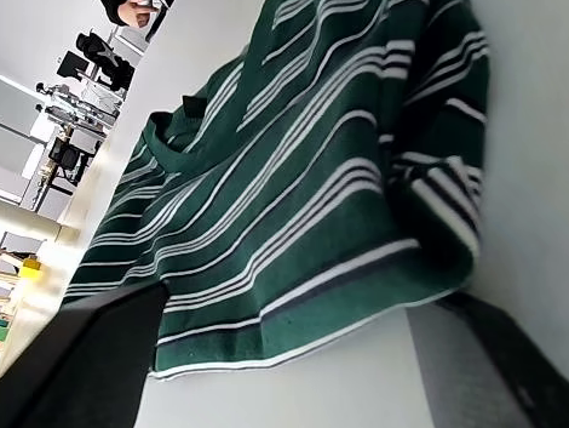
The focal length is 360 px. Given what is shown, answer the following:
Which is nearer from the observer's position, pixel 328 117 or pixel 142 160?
pixel 328 117

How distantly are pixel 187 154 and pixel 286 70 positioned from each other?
0.09 m

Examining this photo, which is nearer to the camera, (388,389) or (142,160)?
(388,389)

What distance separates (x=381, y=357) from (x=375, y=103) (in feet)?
0.24

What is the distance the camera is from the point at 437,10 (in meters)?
0.13

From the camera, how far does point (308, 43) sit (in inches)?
7.42

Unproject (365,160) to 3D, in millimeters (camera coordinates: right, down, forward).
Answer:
(22, -14, 103)

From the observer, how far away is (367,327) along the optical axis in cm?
9.6

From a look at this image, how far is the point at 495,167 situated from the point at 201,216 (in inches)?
5.62

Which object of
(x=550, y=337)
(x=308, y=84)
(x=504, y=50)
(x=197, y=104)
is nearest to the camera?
(x=550, y=337)

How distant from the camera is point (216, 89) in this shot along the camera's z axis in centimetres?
24.6

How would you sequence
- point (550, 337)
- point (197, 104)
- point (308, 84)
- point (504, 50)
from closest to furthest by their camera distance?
point (550, 337) < point (504, 50) < point (308, 84) < point (197, 104)

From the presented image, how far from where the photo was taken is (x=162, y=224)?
9.19 inches

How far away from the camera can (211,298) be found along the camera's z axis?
6.02 inches

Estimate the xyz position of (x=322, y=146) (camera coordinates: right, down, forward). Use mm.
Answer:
(12, -21, 120)

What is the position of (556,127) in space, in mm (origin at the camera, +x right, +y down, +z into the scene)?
(60, -19, 86)

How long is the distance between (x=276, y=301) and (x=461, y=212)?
0.06 metres

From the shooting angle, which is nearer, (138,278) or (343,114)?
(343,114)

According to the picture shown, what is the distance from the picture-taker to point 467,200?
89mm

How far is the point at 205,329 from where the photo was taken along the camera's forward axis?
0.15 m

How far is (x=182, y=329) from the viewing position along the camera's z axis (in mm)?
157

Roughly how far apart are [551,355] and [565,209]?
30 millimetres

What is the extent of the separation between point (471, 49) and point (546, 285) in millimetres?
70
